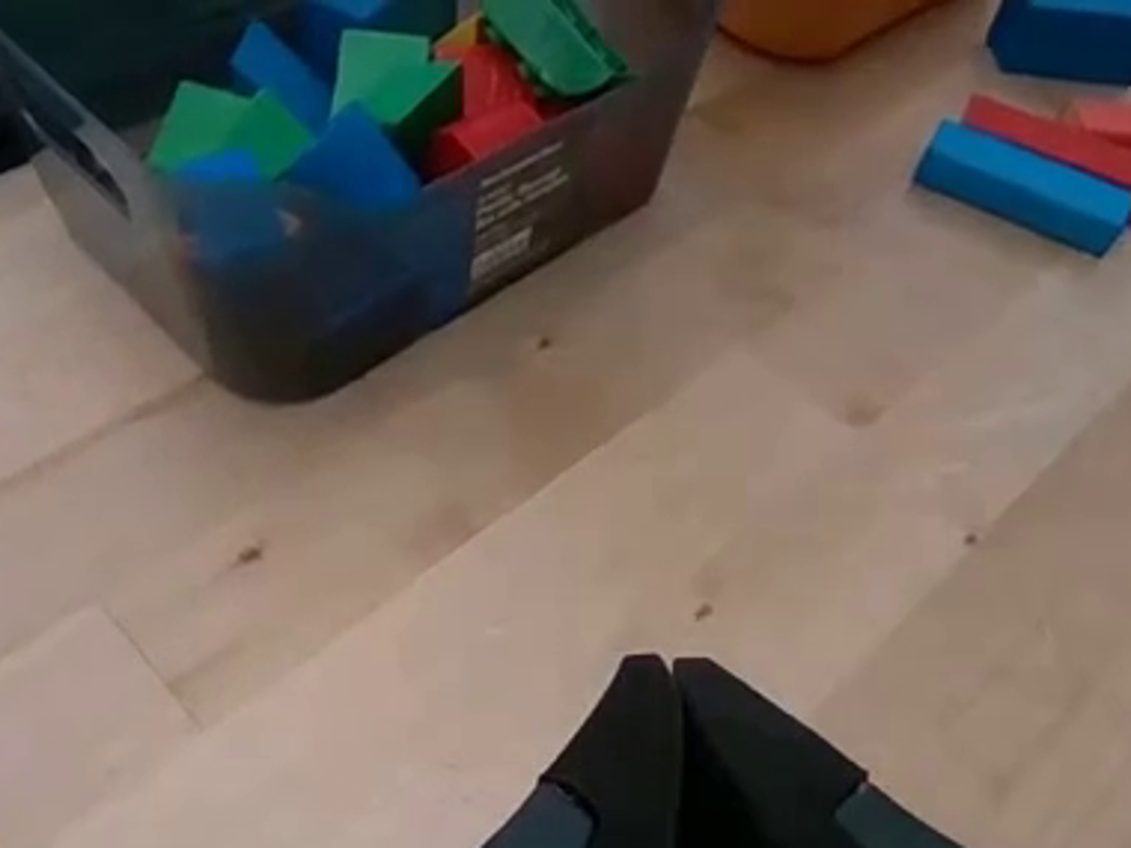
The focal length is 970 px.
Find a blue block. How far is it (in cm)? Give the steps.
Pixel: (1064, 203)
Opposite edges: (928, 148), (1124, 228)
Apparent size = √((1124 − 928)² + (228 − 148)²) = 212 px
Physical size ≈ 7.4 cm
Depth = focal length × physical size ÷ apparent size = 970 × 7.4 ÷ 212 = 33.9 cm
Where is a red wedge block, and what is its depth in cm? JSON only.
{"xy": [1064, 144], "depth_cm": 36.4}
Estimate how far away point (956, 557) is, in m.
0.273
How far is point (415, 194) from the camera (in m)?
0.247
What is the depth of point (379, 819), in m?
0.218
